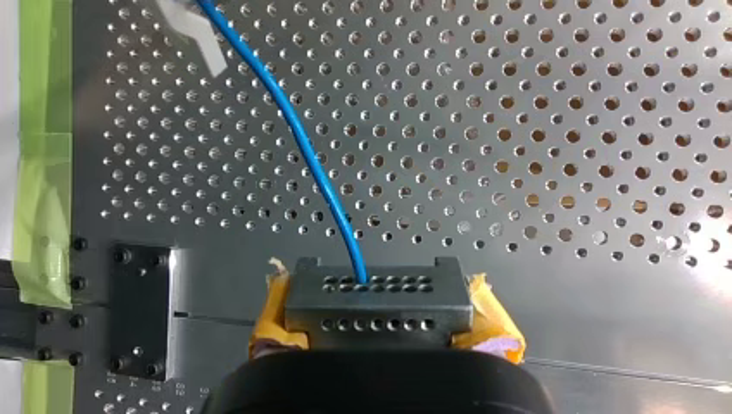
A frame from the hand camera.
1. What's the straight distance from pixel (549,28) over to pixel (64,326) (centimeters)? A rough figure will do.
41 cm.
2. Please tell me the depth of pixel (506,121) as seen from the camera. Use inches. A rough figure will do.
13 in.
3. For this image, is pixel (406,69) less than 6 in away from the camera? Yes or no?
No.
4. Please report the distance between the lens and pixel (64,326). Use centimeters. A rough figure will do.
41 cm.
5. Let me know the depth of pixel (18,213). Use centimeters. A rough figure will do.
41 cm.
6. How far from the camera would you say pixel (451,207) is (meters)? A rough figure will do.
0.34 m.
